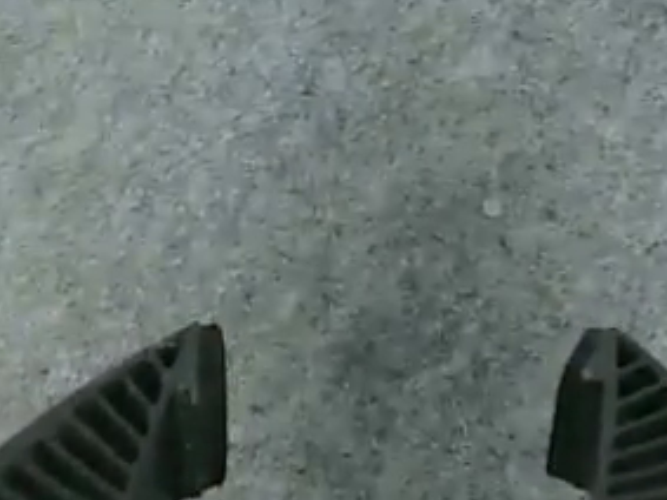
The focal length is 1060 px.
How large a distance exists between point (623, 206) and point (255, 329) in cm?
10.6

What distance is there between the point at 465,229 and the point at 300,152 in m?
0.06

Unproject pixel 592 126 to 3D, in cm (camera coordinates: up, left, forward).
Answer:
(3.5, -7.3, 30.0)

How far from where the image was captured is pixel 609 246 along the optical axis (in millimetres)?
283

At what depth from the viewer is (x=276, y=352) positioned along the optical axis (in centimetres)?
29.7

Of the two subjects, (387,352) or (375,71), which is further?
(375,71)

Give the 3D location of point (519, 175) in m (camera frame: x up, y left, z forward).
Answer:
(0.021, -0.052, 0.300)

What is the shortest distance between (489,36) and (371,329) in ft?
0.33

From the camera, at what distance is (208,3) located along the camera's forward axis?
14.38 inches

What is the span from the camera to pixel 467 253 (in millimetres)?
293

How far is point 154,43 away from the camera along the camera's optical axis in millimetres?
364

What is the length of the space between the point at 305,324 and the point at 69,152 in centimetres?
11.1

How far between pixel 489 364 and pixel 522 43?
10.2 cm

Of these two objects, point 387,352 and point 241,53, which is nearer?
point 387,352

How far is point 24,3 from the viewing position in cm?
39.2

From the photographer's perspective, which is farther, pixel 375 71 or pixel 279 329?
pixel 375 71

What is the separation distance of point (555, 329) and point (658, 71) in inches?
3.28

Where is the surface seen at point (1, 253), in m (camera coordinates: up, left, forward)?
(-0.001, 0.107, 0.341)

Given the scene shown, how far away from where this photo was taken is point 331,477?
0.908 ft

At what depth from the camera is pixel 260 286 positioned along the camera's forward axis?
308 mm

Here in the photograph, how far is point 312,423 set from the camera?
0.932ft
